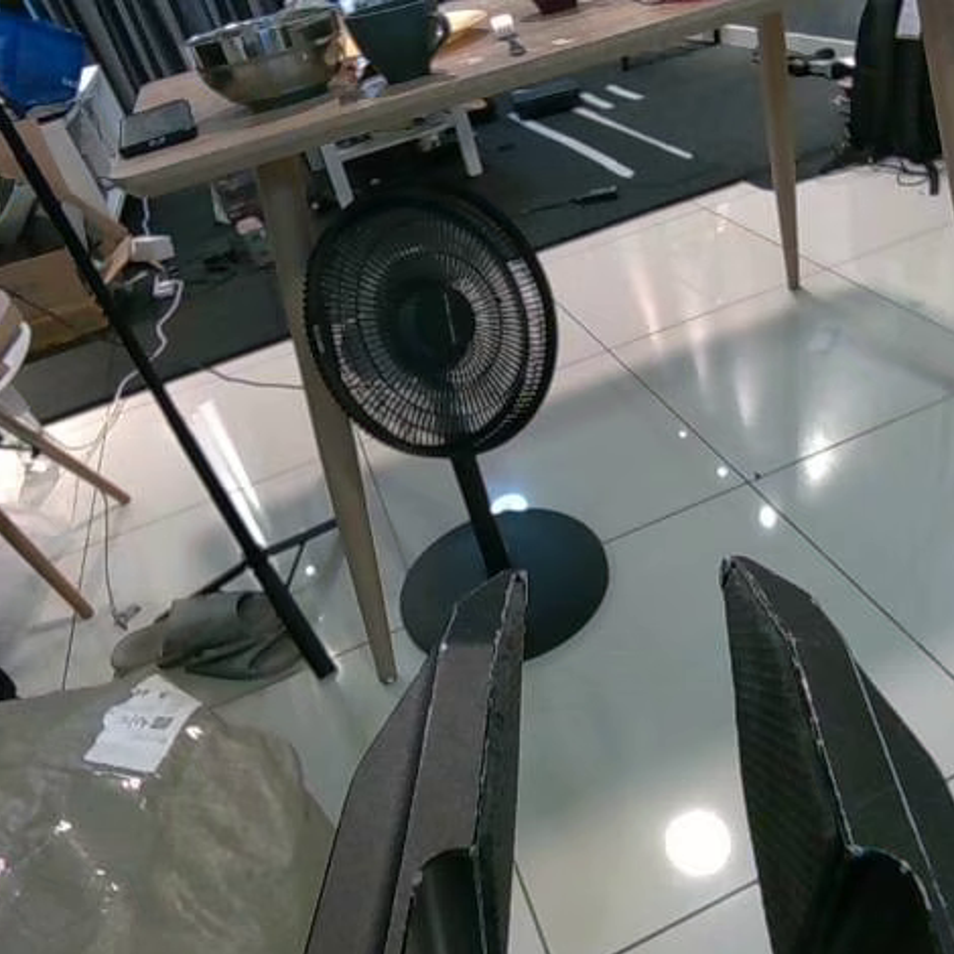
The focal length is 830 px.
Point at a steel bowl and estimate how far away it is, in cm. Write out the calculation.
Location: (279, 59)
Opposite edges: (202, 77), (338, 44)
Size in pixels = sqrt((338 - 202)^2 + (77 - 44)^2) = 140 px
True size: about 13.5 cm
Depth = focal length * true size / size in pixels = 830 * 13.5 / 140 = 80.0 cm
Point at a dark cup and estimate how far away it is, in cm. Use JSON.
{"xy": [400, 35], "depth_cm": 77.1}
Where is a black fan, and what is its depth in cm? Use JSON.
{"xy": [427, 303], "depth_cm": 91.6}
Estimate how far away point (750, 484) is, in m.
1.268
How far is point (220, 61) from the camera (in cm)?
79.1
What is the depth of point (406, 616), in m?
1.169
